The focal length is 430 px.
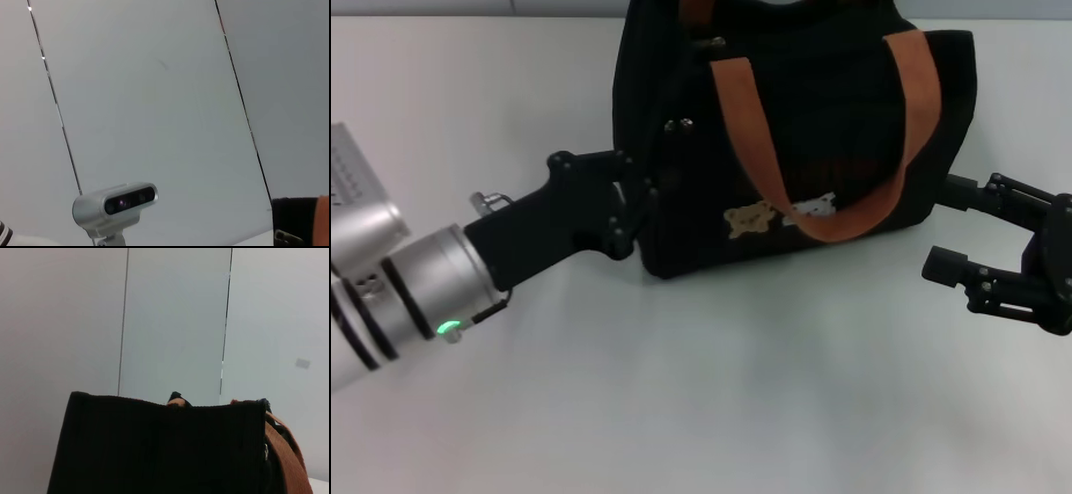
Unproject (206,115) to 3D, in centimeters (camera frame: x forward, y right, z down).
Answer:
(93.0, 9.0, -1.5)

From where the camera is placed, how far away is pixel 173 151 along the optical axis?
90.4 centimetres

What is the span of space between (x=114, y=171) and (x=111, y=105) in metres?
0.131

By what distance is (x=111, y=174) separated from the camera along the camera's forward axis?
2.840ft

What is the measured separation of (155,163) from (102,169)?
0.351 feet

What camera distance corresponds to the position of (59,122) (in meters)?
0.845

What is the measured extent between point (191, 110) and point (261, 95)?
149mm

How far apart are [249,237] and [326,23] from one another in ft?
1.588

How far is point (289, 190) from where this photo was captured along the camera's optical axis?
2.865 feet

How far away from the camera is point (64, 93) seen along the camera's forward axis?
0.851 meters

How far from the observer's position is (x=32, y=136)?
0.828m

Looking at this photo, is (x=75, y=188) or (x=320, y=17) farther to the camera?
(x=75, y=188)

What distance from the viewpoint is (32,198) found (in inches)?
32.37

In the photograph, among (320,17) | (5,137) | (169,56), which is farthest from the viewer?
(169,56)

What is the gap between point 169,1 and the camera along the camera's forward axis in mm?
931

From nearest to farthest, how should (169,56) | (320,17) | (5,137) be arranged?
(320,17) < (5,137) < (169,56)

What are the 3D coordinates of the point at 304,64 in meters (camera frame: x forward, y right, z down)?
(0.744, 0.244, -0.103)

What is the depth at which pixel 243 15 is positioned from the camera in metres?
0.882

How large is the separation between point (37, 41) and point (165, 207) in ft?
1.343

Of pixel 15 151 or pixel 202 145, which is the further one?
pixel 202 145

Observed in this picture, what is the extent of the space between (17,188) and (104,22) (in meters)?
0.360

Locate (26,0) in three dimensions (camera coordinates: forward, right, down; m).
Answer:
(0.849, -0.260, -0.233)
